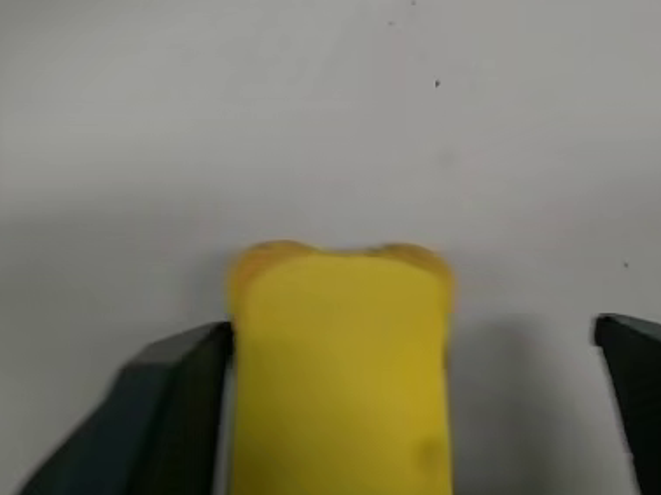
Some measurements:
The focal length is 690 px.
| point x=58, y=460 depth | 2.6 inches |
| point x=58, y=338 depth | 4.6 inches |
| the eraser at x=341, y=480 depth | 3.5 inches |
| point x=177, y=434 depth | 3.0 inches |
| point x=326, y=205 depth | 5.2 inches |
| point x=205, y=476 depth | 3.5 inches |
